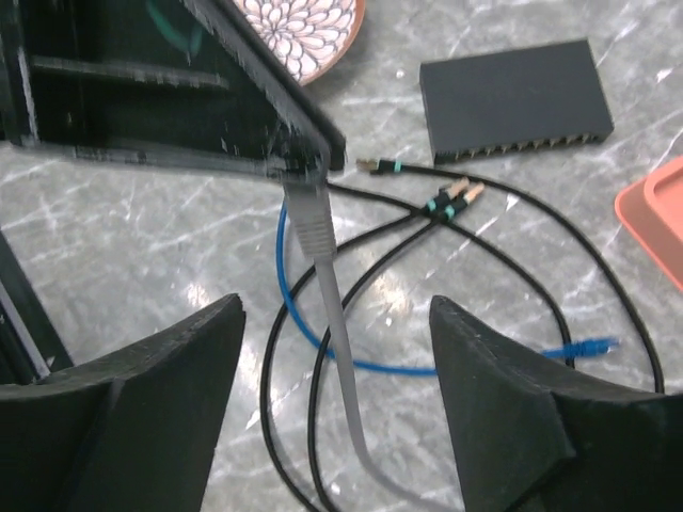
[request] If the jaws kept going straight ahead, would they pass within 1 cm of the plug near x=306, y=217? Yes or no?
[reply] No.
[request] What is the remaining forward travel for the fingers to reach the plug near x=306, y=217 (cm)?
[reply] About 1.6 cm.
